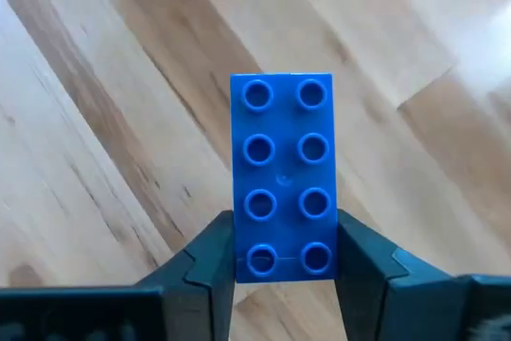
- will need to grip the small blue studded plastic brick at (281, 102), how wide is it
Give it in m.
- 0.031 m
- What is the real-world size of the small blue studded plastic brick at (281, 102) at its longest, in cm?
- 6.4 cm
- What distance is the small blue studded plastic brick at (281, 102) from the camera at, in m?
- 0.095 m
